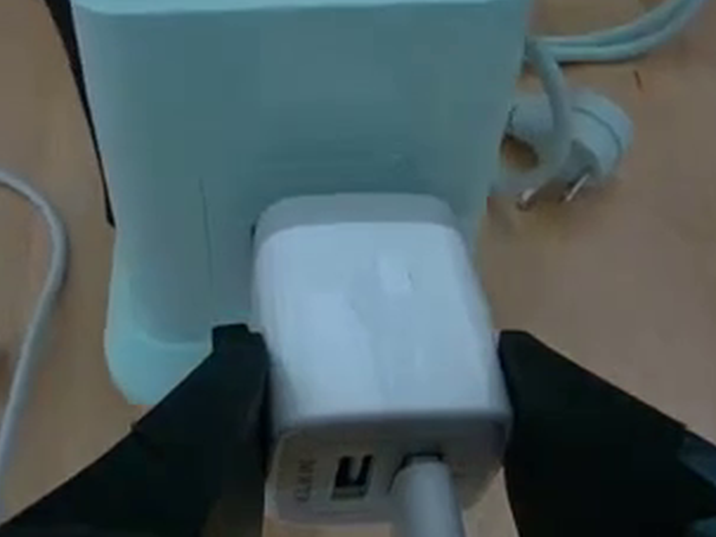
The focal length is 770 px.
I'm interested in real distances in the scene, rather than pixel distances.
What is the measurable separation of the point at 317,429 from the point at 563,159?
0.191 metres

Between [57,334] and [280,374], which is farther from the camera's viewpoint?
[57,334]

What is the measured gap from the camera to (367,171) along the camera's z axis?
11.1cm

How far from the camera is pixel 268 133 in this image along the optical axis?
0.104 m

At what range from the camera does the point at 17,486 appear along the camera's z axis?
0.206 meters

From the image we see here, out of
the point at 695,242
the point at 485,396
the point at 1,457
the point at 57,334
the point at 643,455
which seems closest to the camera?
the point at 643,455

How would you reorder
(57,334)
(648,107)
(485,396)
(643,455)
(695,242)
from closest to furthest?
(643,455), (485,396), (57,334), (695,242), (648,107)

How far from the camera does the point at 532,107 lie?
270 millimetres

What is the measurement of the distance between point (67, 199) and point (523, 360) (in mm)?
217

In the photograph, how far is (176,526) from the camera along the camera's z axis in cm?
5.8

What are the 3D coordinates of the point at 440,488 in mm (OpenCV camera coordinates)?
(10, 27, 95)

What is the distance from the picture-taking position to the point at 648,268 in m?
0.261

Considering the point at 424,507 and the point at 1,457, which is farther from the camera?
the point at 1,457

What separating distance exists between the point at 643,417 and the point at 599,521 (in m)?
0.012

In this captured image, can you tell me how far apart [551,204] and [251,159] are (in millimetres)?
189

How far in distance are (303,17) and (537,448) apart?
5.7cm

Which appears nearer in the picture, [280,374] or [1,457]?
[280,374]

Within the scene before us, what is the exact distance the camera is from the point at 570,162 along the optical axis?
0.863ft

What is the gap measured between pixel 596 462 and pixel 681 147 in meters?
0.251

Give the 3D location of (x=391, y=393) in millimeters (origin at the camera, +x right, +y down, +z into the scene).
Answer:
(4, 15, 92)

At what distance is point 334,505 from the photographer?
10.3cm

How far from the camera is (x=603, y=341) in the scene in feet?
0.796

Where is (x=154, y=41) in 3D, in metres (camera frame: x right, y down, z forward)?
(-0.025, -0.028, 0.092)
